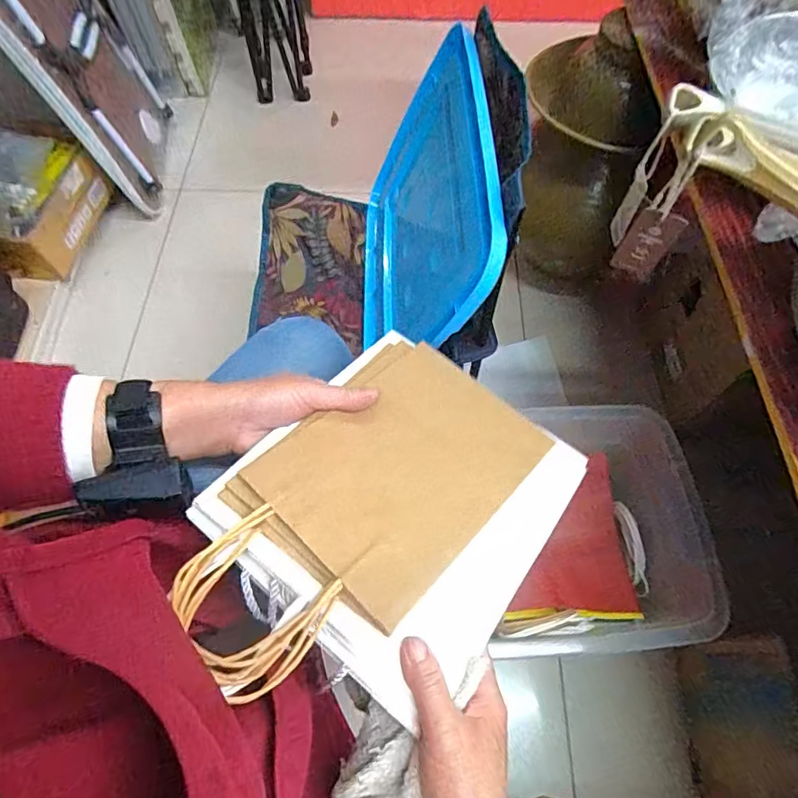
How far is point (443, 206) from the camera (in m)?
0.649
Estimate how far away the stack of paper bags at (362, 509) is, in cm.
37.2
